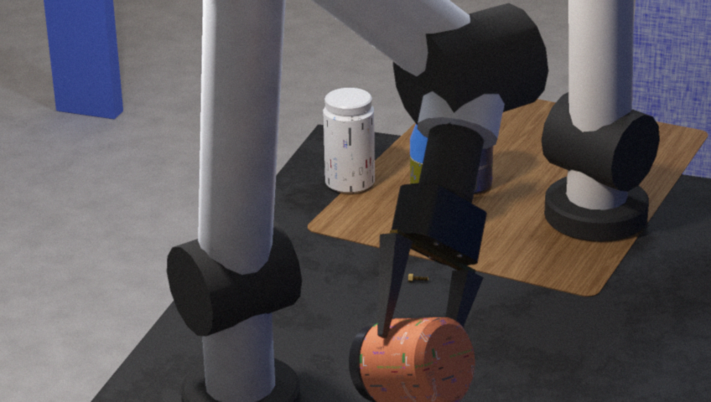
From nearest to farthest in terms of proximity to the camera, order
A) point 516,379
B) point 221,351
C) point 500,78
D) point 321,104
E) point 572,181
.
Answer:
1. point 500,78
2. point 221,351
3. point 516,379
4. point 572,181
5. point 321,104

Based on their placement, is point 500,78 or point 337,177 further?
point 337,177

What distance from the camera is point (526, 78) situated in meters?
1.60

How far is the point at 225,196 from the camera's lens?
171.6cm

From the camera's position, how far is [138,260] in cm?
344.1

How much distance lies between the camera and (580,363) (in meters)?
1.98

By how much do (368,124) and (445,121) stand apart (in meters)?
0.74

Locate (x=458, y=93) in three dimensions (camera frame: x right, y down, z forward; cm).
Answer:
(9.6, -10.1, 155.8)

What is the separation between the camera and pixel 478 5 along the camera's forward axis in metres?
4.64

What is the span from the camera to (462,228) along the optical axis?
1.56 m

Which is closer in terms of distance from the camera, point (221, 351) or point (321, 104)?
point (221, 351)

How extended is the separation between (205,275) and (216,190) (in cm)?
10.0

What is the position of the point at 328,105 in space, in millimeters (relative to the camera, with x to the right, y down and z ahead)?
(-38, -133, 2309)

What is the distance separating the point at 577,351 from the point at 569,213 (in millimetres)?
279

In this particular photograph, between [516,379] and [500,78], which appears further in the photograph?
[516,379]

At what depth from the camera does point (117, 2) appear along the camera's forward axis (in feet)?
15.41

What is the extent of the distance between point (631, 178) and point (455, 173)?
703 mm

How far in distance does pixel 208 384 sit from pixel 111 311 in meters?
1.43

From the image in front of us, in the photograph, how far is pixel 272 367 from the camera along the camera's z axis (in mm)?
1876

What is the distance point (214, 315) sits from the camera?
1766 millimetres

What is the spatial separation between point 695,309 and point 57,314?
155.7 cm

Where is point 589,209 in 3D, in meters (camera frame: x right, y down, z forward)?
(0.315, 0.012, 2.237)

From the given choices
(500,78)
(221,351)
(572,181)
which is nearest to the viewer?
(500,78)
